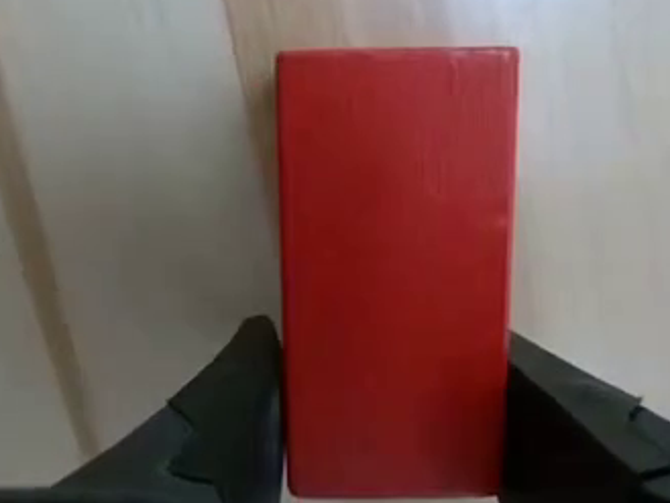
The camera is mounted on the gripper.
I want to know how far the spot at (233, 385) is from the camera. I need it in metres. 0.081 metres from the camera.
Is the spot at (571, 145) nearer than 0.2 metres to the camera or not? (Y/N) Y
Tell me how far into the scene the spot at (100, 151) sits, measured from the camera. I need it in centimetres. Its depth is about 10.6 centimetres.
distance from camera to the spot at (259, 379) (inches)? It's about 3.3 inches away.
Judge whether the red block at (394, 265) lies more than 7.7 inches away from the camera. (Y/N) N
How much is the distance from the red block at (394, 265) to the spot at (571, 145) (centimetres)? About 4.7 centimetres apart.
